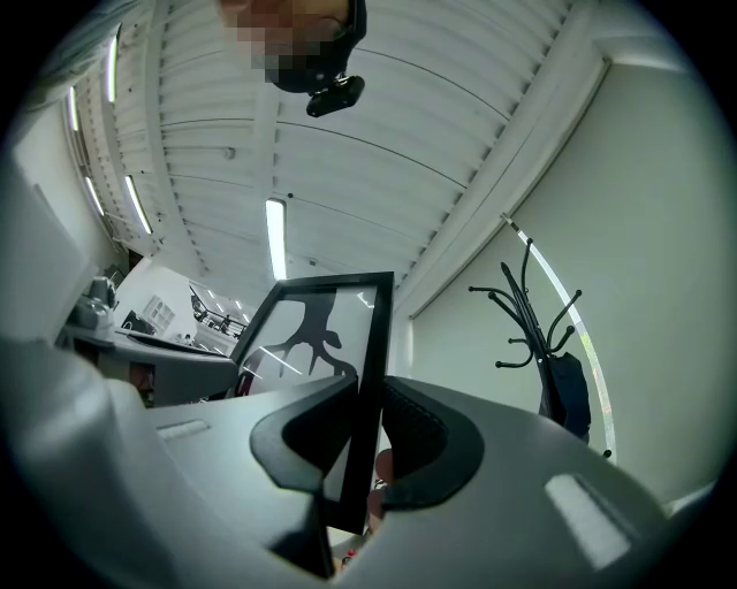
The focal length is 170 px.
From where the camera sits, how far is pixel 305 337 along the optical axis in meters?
0.143

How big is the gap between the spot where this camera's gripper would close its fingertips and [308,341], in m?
0.059

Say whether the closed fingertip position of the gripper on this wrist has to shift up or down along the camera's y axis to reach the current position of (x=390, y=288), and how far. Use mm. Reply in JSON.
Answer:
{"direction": "up", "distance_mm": 55}

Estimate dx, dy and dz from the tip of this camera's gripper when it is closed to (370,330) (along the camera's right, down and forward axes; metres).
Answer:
(0.006, -0.021, 0.029)

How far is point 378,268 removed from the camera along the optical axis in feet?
7.163

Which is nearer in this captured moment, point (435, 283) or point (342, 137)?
point (342, 137)

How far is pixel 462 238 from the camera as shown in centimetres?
144.0

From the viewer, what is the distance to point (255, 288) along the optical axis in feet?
9.509

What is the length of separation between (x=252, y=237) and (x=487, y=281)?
2.720 metres

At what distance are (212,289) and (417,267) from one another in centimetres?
409.4

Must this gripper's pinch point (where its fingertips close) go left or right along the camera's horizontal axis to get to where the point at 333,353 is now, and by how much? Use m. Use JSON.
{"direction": "left", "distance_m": 0.023}

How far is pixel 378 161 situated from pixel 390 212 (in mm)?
485

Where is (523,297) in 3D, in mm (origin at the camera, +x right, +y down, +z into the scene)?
(508, 22, 469)

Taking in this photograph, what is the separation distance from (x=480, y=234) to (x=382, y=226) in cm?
93.6

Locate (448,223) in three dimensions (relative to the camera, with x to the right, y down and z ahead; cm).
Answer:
(74.3, -64.5, 152.3)

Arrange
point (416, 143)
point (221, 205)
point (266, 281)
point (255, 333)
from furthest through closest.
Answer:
point (266, 281)
point (221, 205)
point (416, 143)
point (255, 333)

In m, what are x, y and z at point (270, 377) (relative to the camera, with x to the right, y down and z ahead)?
(-0.085, 0.074, 0.126)

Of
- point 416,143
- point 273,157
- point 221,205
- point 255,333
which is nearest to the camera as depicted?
point 255,333

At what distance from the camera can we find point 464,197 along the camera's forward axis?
1.326 meters

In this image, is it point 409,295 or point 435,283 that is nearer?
point 435,283

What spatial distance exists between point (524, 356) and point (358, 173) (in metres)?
1.810

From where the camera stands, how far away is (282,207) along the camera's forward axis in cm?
131.9

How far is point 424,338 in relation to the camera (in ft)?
6.305

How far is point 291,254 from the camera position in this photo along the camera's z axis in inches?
85.64

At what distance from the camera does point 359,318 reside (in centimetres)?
14.5

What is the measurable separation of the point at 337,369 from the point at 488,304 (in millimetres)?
1387

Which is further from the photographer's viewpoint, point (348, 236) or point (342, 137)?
point (348, 236)
